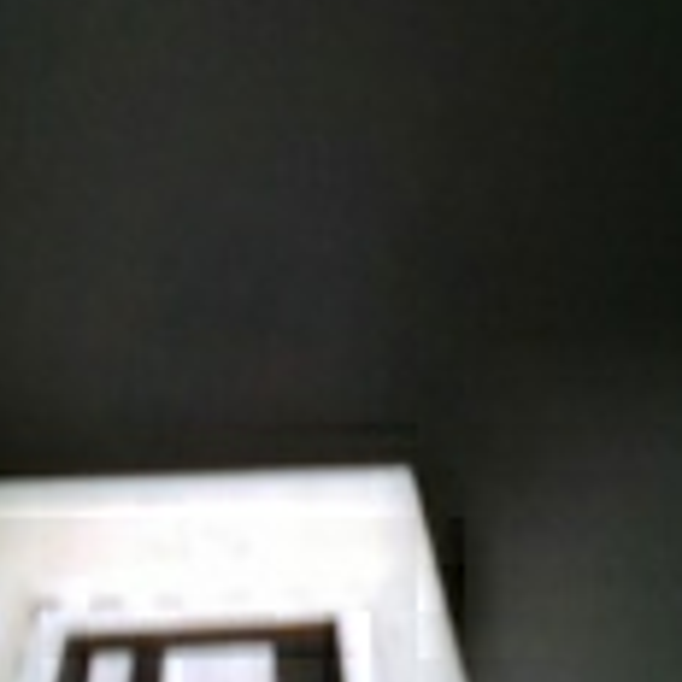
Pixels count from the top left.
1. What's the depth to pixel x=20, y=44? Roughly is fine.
8 centimeters.
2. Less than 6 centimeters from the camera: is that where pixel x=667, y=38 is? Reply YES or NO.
NO
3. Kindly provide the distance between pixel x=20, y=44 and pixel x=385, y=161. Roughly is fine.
Approximately 3 centimeters.
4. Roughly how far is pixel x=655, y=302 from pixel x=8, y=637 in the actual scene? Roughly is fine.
roughly 6 centimeters
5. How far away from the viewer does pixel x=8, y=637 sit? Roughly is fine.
Roughly 7 centimeters from the viewpoint.
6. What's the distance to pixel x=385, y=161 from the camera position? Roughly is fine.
Looks like 8 centimeters.
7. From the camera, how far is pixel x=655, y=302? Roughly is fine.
9 centimeters, roughly.
